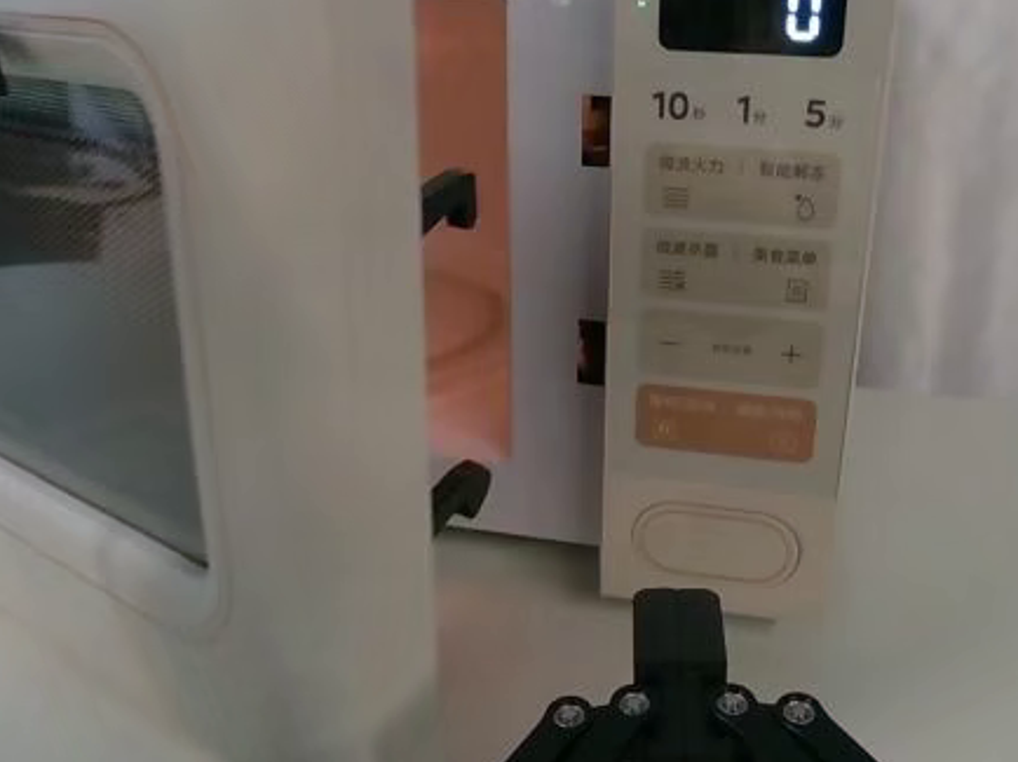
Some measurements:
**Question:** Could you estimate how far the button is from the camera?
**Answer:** 0.319 m

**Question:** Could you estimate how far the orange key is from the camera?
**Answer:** 0.303 m

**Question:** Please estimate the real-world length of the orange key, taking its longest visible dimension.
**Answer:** 0.058 m

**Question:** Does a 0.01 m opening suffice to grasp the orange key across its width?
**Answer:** no

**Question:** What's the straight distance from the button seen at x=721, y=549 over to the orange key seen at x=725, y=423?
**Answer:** 0.049 m

